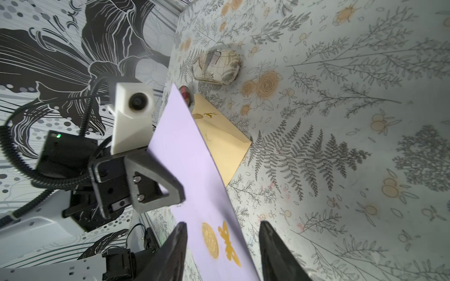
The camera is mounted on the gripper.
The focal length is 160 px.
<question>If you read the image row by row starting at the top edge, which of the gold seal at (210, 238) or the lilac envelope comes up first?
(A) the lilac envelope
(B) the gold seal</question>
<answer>A</answer>
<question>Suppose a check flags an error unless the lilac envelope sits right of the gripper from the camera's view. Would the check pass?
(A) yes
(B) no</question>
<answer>B</answer>
